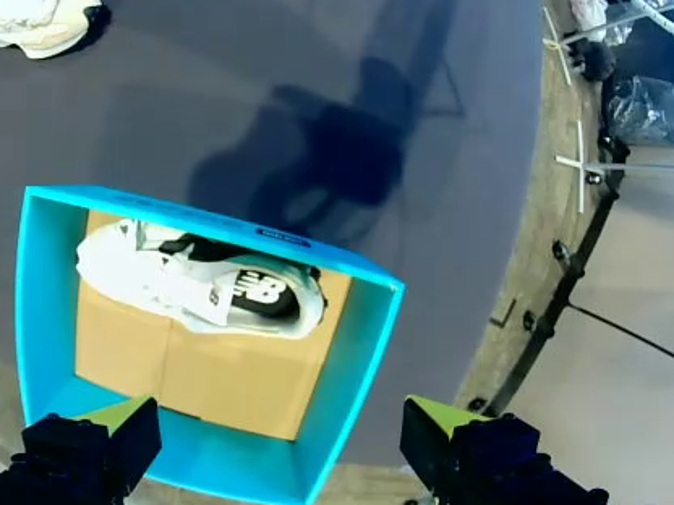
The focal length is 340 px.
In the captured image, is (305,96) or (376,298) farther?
(305,96)

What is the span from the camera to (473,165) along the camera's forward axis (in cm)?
45.1

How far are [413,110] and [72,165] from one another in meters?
0.462

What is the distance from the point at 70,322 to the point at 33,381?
0.357ft

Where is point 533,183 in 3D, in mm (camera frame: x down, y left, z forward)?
(-318, -908, 1361)

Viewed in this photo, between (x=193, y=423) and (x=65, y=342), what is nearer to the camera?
(x=65, y=342)

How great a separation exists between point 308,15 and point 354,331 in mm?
407

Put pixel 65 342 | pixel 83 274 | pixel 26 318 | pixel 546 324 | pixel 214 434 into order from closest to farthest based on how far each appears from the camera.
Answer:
pixel 26 318
pixel 83 274
pixel 65 342
pixel 214 434
pixel 546 324

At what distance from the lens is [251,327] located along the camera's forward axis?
1.121ft

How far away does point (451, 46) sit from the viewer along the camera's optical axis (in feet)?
1.376

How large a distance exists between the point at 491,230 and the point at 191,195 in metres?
0.415

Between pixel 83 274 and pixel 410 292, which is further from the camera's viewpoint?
pixel 410 292

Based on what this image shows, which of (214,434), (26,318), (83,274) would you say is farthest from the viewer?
(214,434)

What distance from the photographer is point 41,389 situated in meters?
0.277

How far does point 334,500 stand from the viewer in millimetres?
1448

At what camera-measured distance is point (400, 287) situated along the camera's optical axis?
304 mm

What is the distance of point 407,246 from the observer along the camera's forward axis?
0.448 metres

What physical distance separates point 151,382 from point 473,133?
0.578 metres

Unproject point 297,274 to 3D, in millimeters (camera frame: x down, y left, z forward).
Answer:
(22, 40, 341)

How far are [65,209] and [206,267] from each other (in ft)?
0.638

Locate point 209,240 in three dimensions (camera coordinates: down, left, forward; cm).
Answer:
(-1.4, 13.2, 34.1)

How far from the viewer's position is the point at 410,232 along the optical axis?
44.6 cm

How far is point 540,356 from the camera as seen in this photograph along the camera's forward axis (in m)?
1.403
